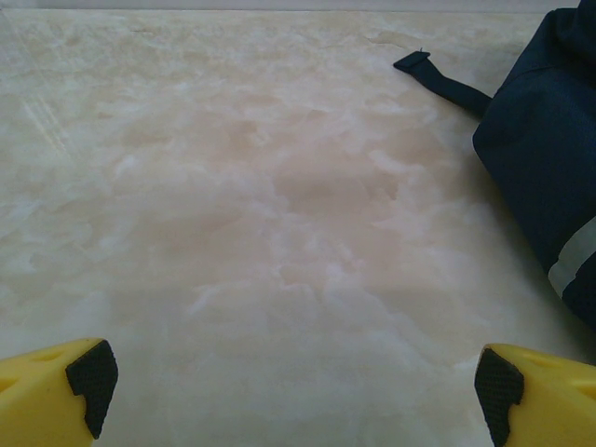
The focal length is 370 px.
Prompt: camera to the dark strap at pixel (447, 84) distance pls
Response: Approximately 27.0 centimeters.

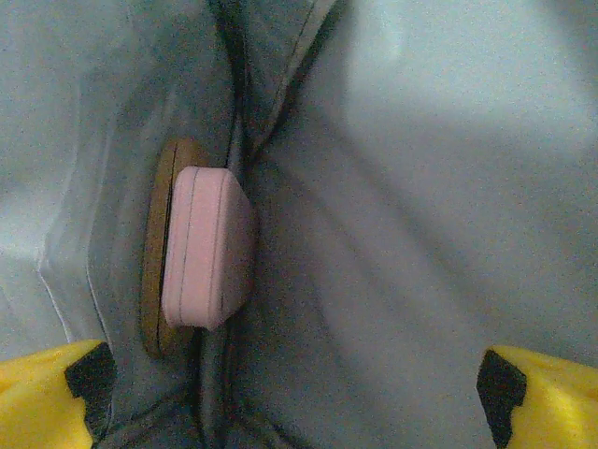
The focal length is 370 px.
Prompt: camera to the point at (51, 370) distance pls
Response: Approximately 7.4 centimeters.

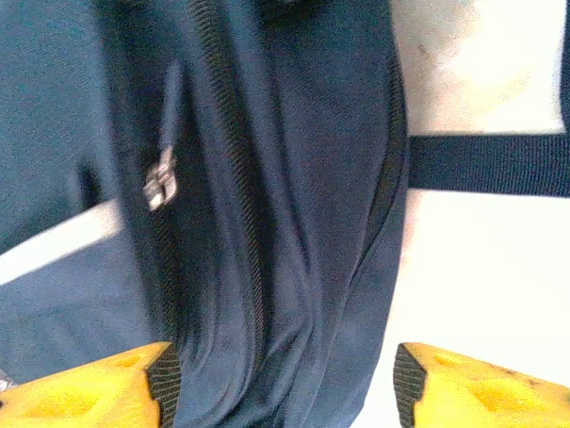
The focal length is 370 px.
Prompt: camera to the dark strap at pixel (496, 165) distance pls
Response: Approximately 14.9 centimeters.

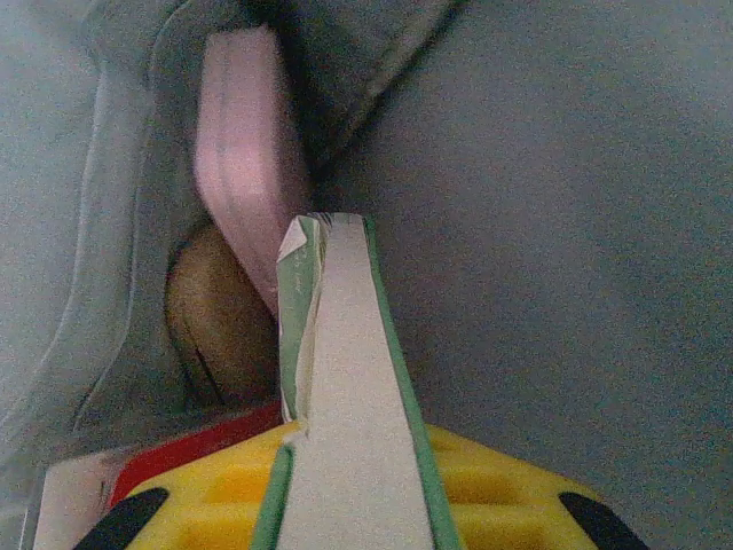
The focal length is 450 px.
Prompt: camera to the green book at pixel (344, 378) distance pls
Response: Approximately 7.5 centimeters.

